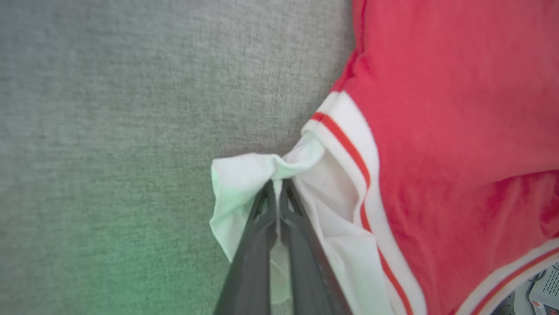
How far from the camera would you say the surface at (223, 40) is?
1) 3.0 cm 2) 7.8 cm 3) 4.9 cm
2)
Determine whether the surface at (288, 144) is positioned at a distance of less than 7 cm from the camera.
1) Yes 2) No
2)
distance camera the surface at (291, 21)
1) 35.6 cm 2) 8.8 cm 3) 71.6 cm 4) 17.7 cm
2)
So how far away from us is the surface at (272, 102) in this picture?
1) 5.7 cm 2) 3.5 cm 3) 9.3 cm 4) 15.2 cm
3)
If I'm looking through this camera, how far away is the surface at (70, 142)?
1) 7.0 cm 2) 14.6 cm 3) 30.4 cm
1)
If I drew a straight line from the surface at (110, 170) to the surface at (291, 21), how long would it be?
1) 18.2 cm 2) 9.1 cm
2)
